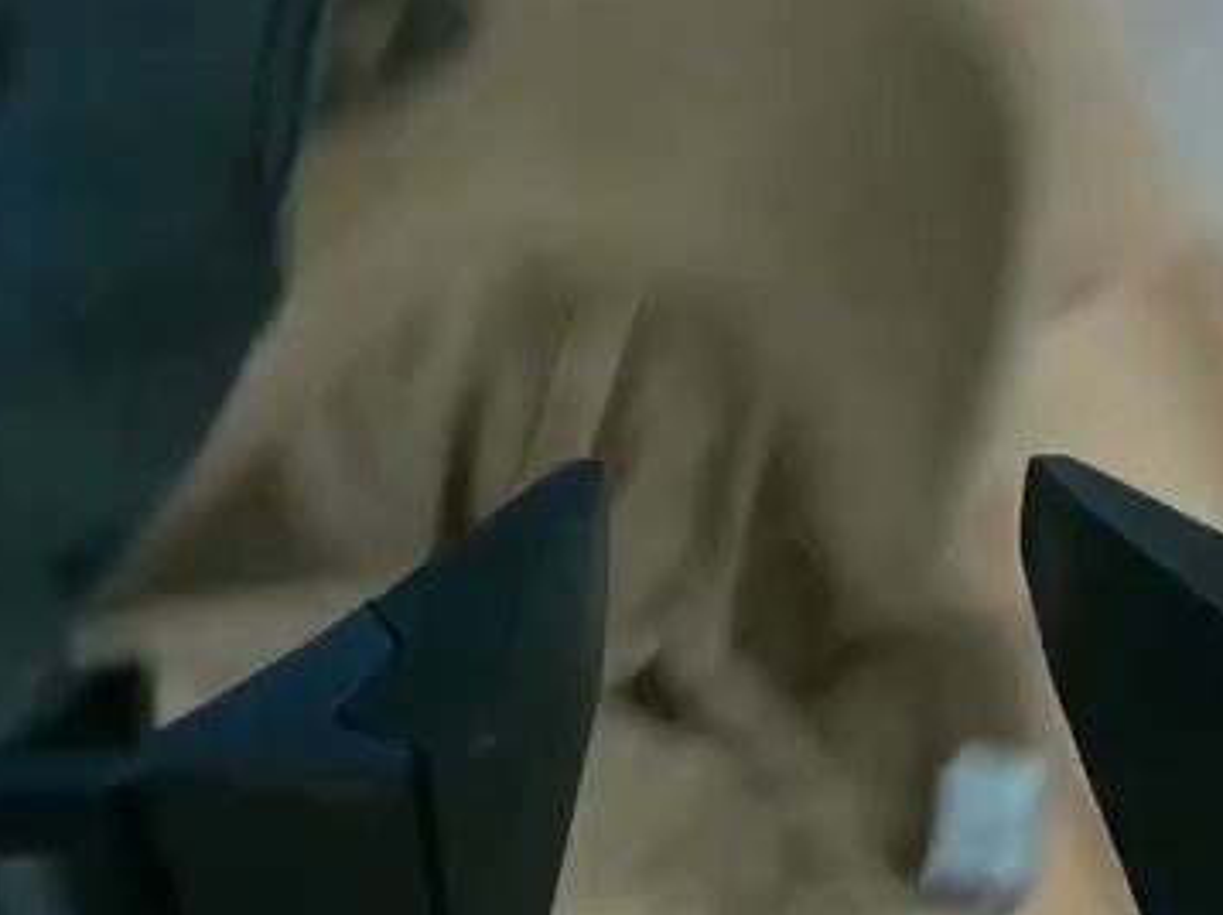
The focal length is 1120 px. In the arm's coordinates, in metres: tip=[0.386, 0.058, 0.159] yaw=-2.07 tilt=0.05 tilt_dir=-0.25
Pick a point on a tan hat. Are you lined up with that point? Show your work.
Tan hat: pixel (678, 233)
Where the gripper would land: (794, 218)
Error right in the image ~ -0.027 m
Error up in the image ~ -0.005 m
Image right, in the arm's axes = (cos(yaw), sin(yaw)) = (cos(-2.07), sin(-2.07)) = (-0.479, -0.878)
Image up, in the arm's axes = (-sin(yaw), cos(yaw)) = (0.878, -0.479)
Move = error right * image right + error up * image up = -0.027 * (-0.479, -0.878) + (-0.005) * (0.878, -0.479) = (0.009, 0.026) m
Goal = tip + move = (0.386, 0.058) + (0.009, 0.026) = (0.395, 0.084) m
Length of the move = sqrt(0.009**2 + 0.026**2) = 0.028 m
Lined up (within 0.02 m)? 0.028 >= 0.02, so no
